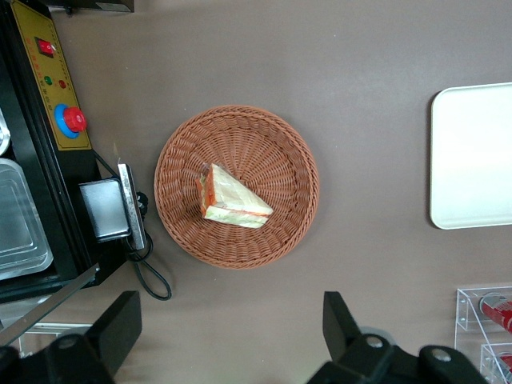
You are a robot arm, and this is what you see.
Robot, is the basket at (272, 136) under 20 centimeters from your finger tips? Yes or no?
no

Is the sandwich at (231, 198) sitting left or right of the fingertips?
left

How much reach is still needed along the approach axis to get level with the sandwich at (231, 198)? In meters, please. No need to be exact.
~0.34 meters

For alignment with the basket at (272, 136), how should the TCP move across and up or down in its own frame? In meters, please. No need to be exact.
right 0.04 meters and up 0.09 meters

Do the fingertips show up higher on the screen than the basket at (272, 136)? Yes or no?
no

